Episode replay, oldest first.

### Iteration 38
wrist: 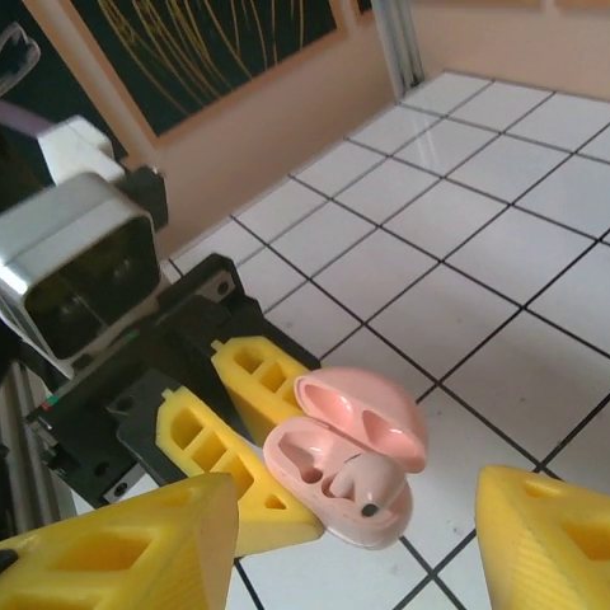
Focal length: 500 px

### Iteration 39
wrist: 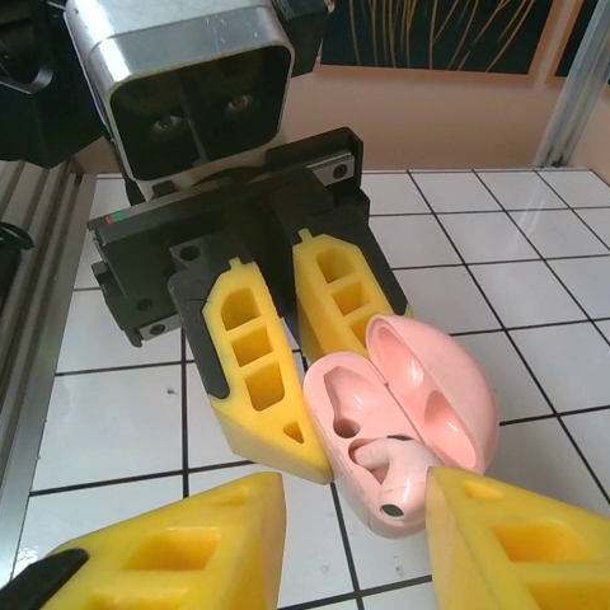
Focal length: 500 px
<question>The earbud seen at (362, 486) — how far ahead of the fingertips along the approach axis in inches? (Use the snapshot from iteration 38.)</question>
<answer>1 in or so.</answer>
